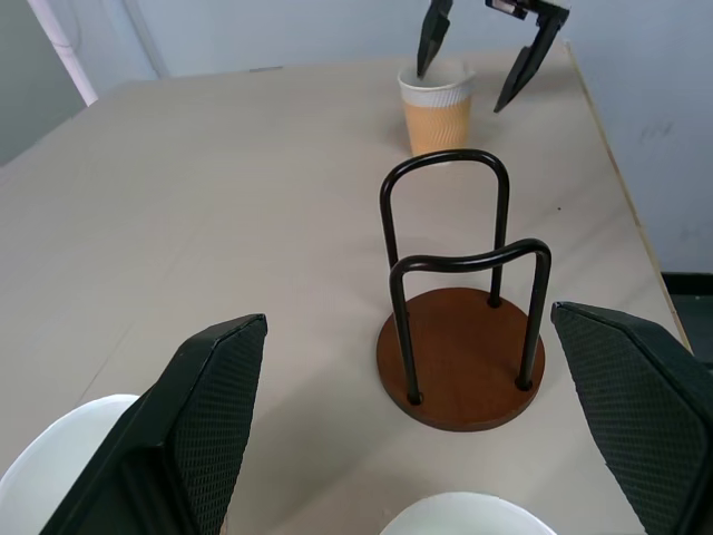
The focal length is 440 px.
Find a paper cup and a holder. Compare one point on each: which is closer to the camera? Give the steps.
Paper cup: pixel (437, 100), depth ≈ 37.2 cm
Holder: pixel (476, 348), depth ≈ 25.2 cm
Comparison: 25.2 < 37.2
Closer to the camera: holder
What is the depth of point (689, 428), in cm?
6.1
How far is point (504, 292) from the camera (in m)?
0.294
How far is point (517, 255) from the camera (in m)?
0.162
